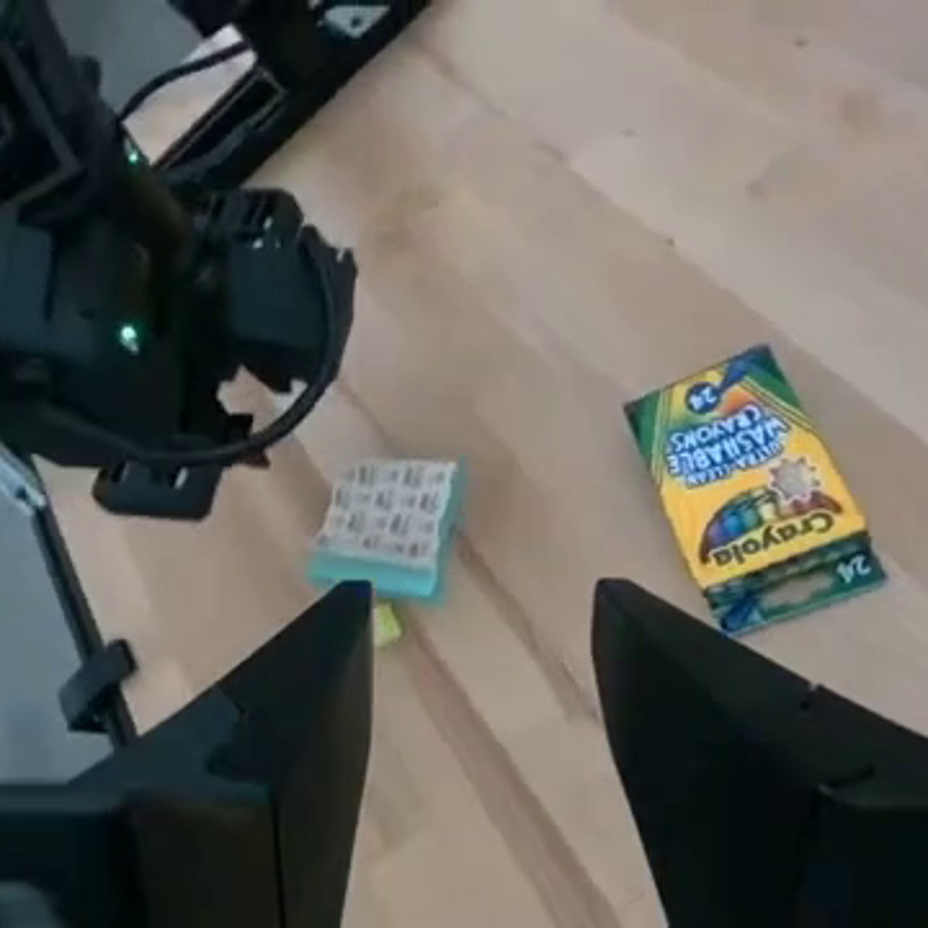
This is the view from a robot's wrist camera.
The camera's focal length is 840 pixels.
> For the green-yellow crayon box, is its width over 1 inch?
Yes.
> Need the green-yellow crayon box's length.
4.6 inches.
